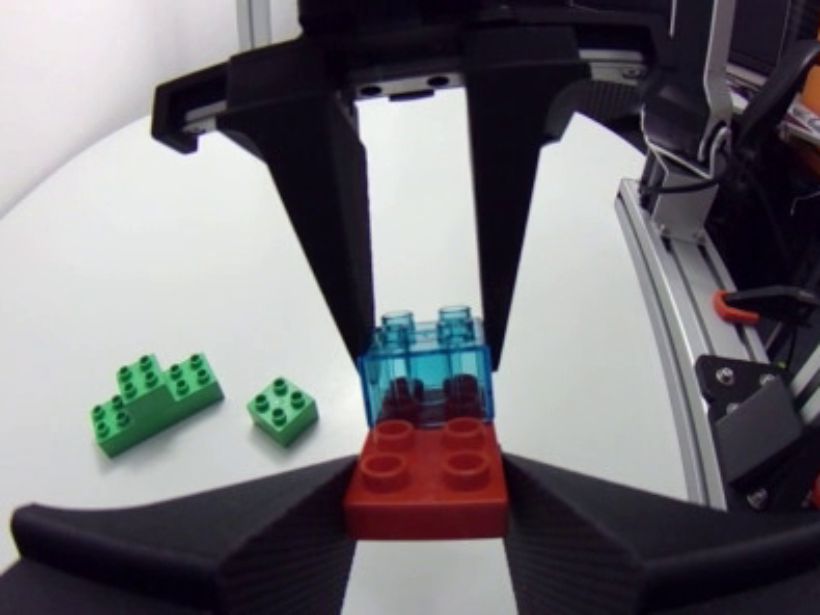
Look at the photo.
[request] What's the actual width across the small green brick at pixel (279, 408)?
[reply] 1.5 inches.
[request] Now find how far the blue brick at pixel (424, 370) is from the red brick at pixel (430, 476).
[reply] 1.3 inches.
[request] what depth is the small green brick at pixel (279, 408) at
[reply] 10.6 inches.
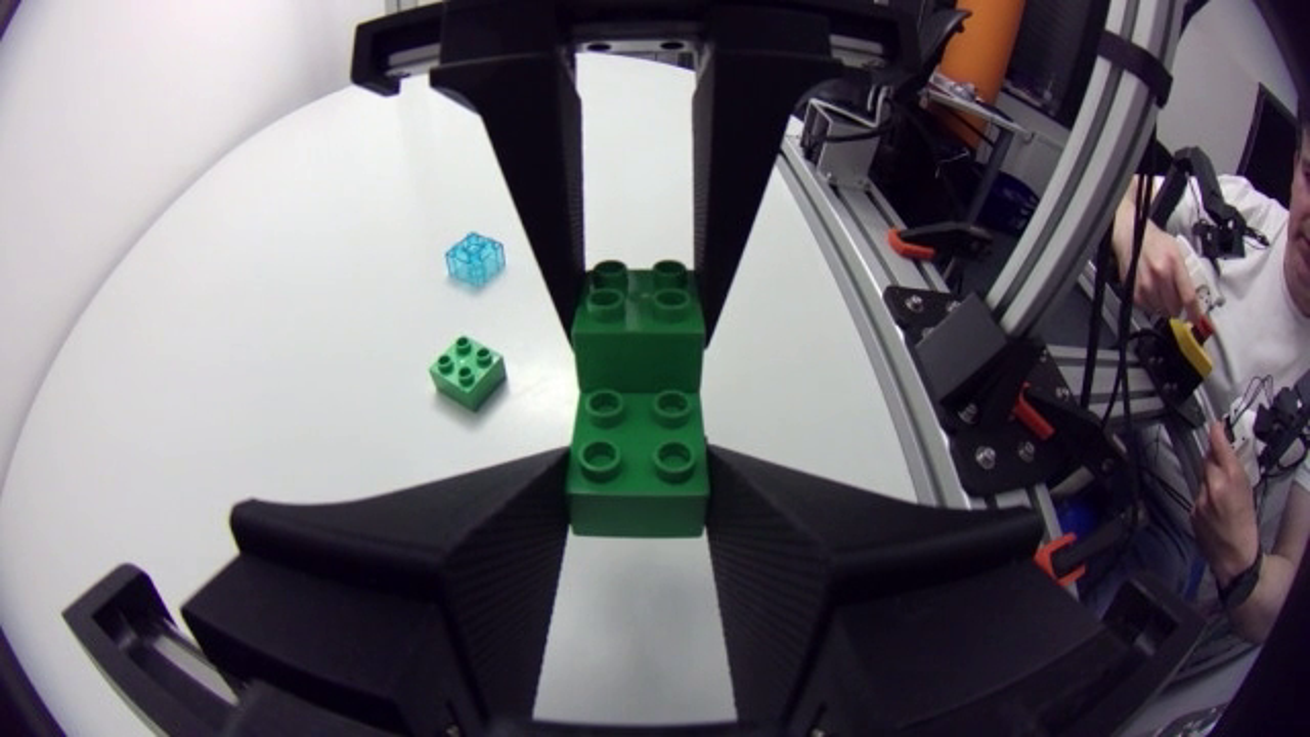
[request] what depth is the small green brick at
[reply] 9.5 inches.
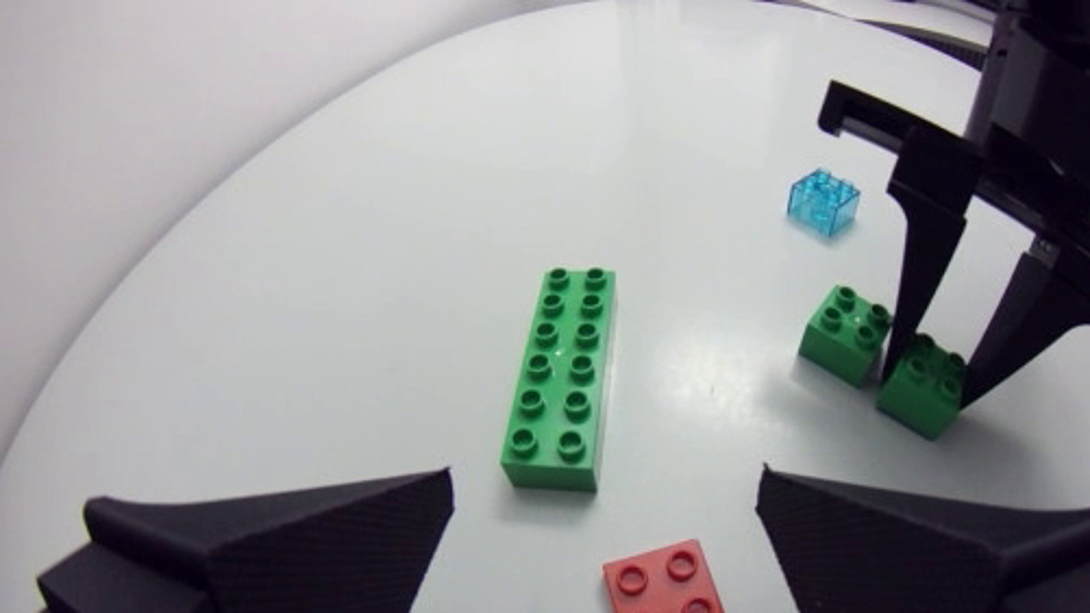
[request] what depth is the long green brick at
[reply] 7.1 inches.
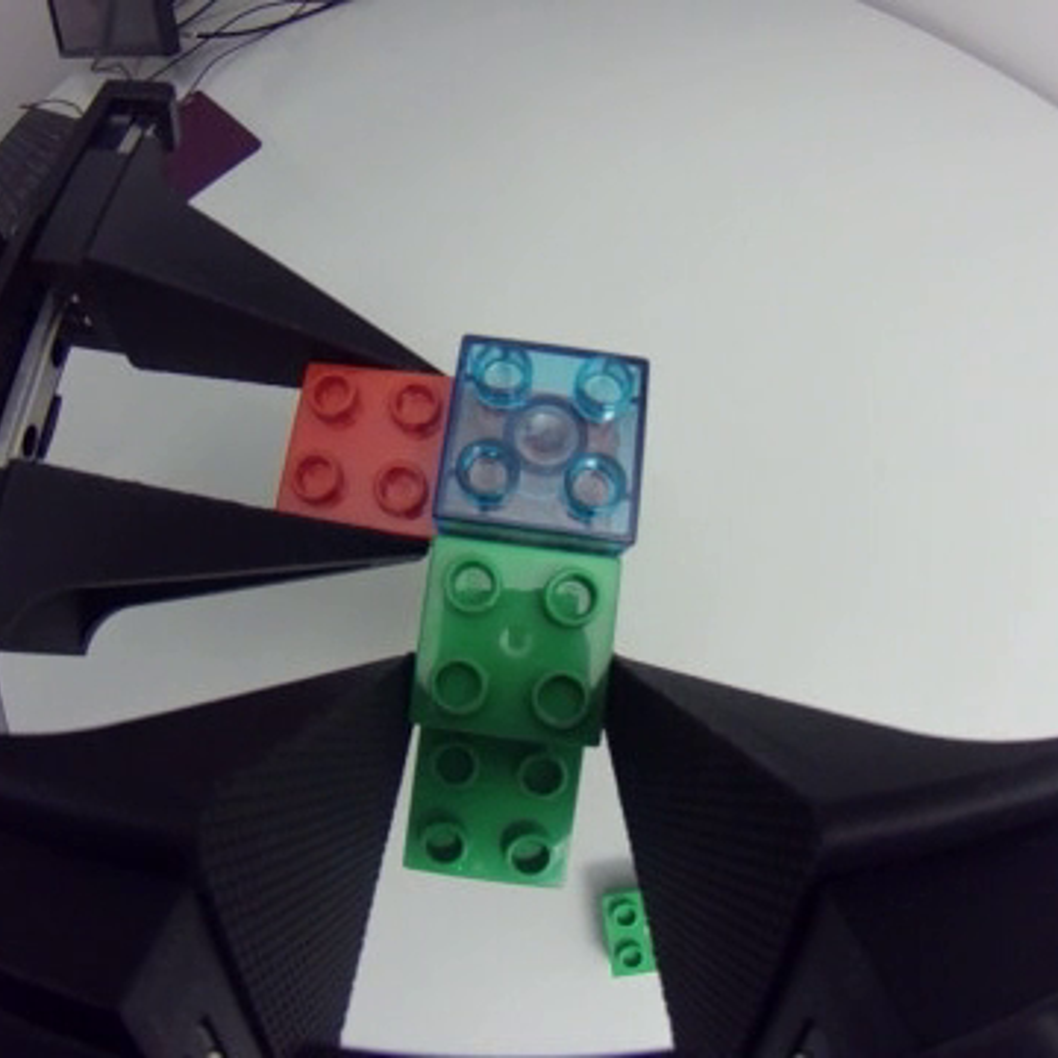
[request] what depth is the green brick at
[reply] 3.9 inches.
